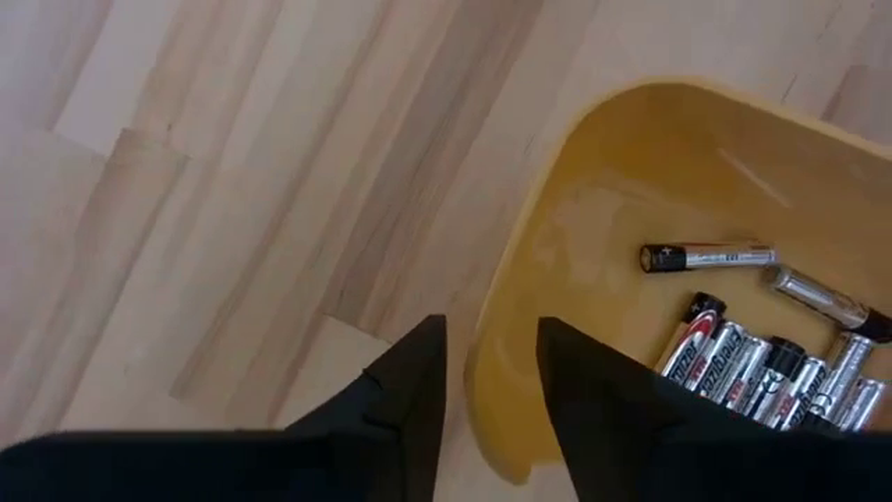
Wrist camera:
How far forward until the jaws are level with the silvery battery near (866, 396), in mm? Roughly 32 mm
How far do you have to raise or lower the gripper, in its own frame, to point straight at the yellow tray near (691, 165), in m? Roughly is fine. Up: 0.03 m
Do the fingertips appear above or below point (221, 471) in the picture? Above
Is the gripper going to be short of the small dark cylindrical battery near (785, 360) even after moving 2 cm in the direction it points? Yes
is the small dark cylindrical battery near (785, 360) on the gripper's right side Yes
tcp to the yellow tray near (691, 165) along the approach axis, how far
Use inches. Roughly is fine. Roughly 2 in
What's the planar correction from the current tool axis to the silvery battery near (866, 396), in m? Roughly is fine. Right: 0.13 m, down: 0.04 m
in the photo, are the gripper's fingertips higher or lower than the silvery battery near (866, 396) Higher
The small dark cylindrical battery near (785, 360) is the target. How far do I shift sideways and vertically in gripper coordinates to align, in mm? Right: 105 mm, down: 31 mm
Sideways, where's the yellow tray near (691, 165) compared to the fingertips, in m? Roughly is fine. Right: 0.07 m
